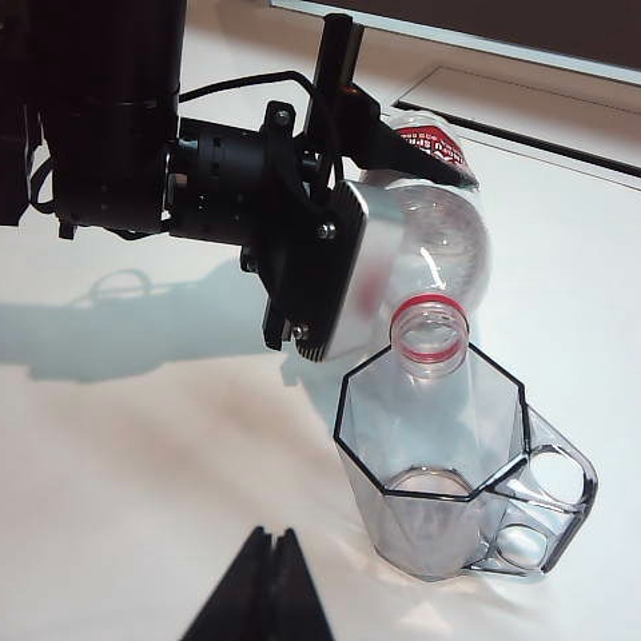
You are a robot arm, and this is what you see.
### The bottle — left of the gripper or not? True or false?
false

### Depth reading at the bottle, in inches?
about 9.9 in

